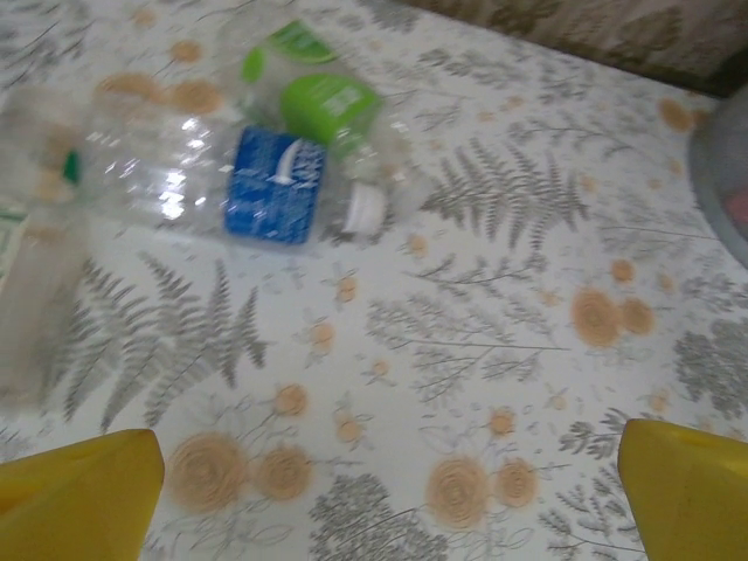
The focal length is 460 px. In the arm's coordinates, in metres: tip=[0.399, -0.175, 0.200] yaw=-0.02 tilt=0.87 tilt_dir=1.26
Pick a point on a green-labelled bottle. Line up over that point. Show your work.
Green-labelled bottle: at (327, 105)
Spot straight below the gripper: (281, 456)
Error right in the picture ≈ 0.006 m
Error up in the picture ≈ 0.194 m
Picture right, in the arm's axes = (cos(yaw), sin(yaw)) = (cos(-0.02), sin(-0.02)) = (1.000, -0.020)
Picture up, in the arm's axes = (-sin(yaw), cos(yaw)) = (0.020, 1.000)
Move = error right × picture right + error up × picture up = 0.006 × (1.000, -0.020) + 0.194 × (0.020, 1.000) = (0.010, 0.194) m
Target = tip + move = (0.399, -0.175) + (0.010, 0.194) = (0.409, 0.019) m
Length of the move = √(0.010² + 0.194²) = 0.194 m
Lined up before the move (within 0.02 m)? 0.194 ≥ 0.02, so no
